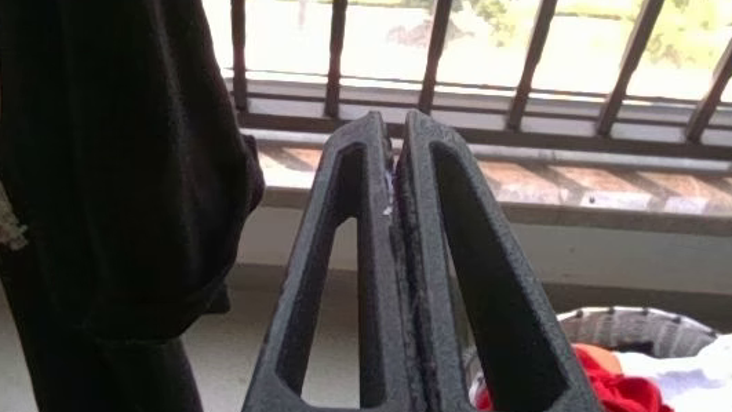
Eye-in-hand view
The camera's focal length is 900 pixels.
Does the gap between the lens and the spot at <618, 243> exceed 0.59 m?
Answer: Yes.
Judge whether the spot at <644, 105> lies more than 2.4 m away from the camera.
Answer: No.
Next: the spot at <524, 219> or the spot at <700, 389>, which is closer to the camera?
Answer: The spot at <700, 389>.
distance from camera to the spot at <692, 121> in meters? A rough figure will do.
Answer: 1.3 m.
